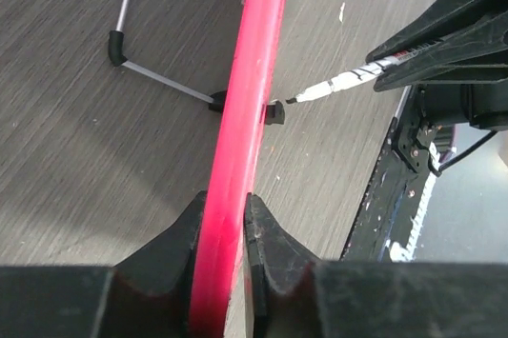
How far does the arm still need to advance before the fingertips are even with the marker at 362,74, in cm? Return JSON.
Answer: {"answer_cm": 11}
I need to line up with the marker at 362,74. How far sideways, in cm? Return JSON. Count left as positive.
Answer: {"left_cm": -8}
